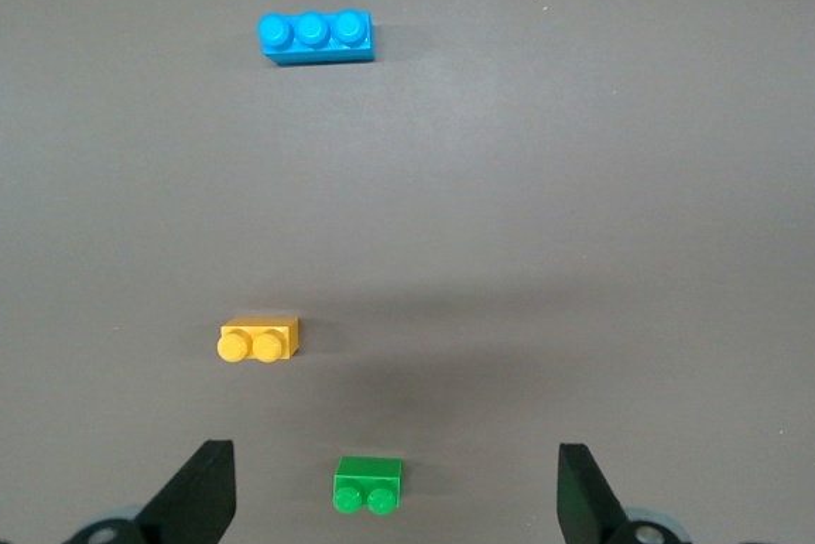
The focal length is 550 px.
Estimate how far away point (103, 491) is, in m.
0.559
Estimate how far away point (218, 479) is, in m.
0.138
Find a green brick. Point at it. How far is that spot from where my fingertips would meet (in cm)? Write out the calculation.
Where the fingertips would meet: pixel (399, 454), depth ≈ 16.4 cm
Green brick: pixel (369, 485), depth ≈ 51.5 cm
Ahead = object depth - fingertip depth = 51.5 - 16.4 = 35.1 cm
Right of the fingertips ≈ -5.1 cm
Down from the fingertips ≈ 16.2 cm
Straight-line distance = √(ahead² + right² + down²) = √(35.1² + (-5.1)² + 16.2²) = 39.0 cm
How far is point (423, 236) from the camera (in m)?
0.531
